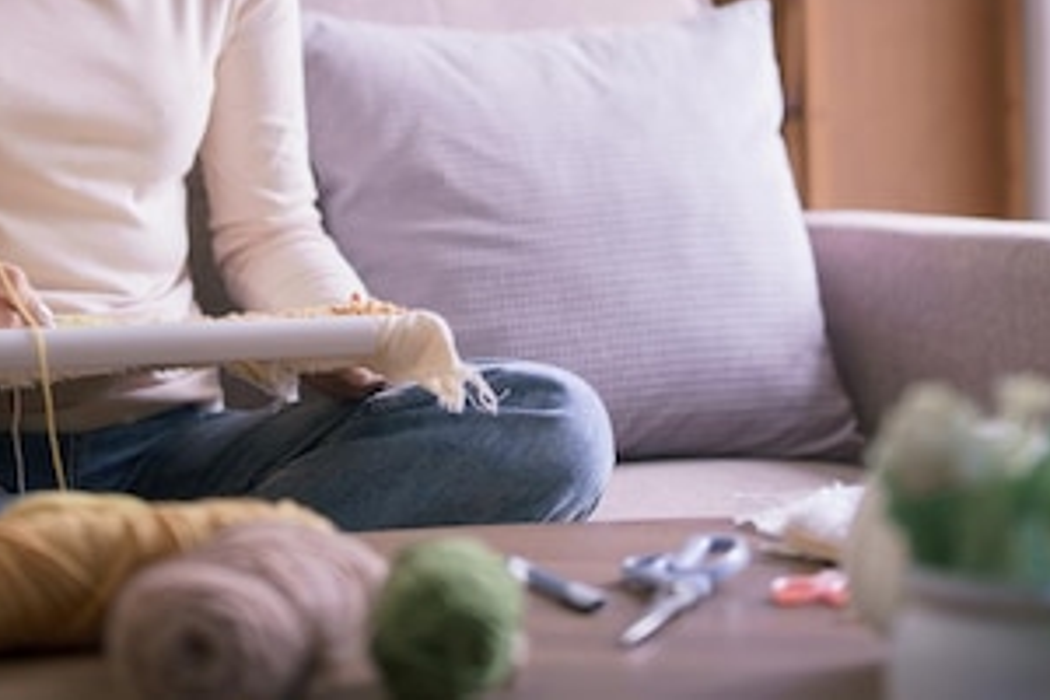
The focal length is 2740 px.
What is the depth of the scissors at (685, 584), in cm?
141.1
